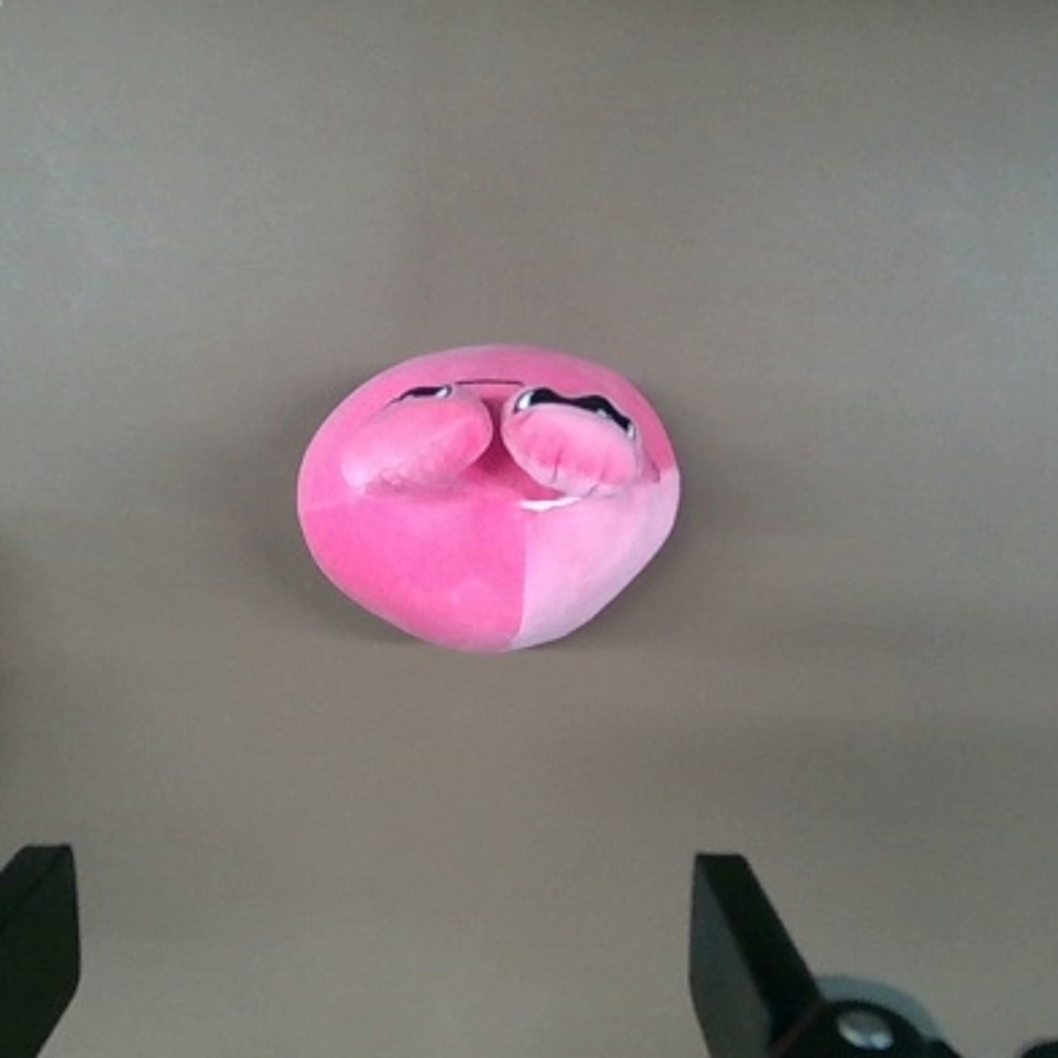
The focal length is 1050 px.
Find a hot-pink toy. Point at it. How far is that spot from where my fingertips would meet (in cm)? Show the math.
Where the fingertips would meet: pixel (395, 880), depth ≈ 16.4 cm
Hot-pink toy: pixel (491, 488), depth ≈ 42.6 cm
Ahead = object depth − fingertip depth = 42.6 − 16.4 = 26.2 cm
Right of the fingertips ≈ 2.2 cm
Down from the fingertips ≈ -6.4 cm
Distance = √(ahead² + right² + down²) = √(26.2² + 2.2² + (-6.4)²) = 27.1 cm
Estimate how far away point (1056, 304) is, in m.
0.564
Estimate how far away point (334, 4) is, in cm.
55.3
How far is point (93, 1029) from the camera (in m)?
0.630
